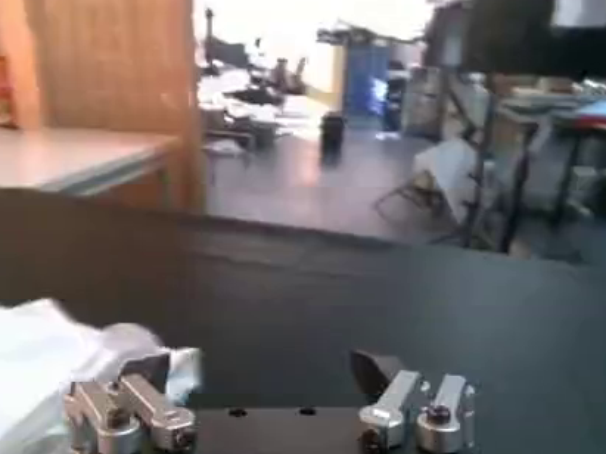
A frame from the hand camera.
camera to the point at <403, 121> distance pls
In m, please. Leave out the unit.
6.456
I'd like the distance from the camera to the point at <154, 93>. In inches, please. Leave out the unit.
57.5
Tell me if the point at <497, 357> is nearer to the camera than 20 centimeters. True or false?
False
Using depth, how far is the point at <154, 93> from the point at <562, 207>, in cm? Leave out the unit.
295.7
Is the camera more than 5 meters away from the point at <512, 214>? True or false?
False
